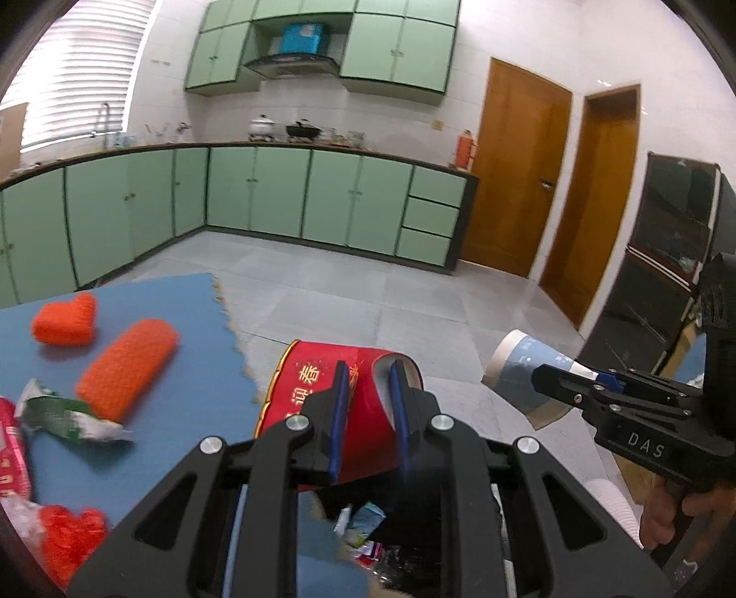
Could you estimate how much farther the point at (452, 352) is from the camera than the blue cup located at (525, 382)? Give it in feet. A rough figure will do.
4 ft
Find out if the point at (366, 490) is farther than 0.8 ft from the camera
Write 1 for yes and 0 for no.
1
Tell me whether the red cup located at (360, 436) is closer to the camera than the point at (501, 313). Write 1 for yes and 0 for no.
1
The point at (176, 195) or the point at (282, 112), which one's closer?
the point at (176, 195)
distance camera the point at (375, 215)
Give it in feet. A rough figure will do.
6 ft
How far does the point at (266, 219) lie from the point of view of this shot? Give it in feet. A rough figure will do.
7 ft
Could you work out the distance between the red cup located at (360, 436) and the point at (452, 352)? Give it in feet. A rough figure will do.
4 ft
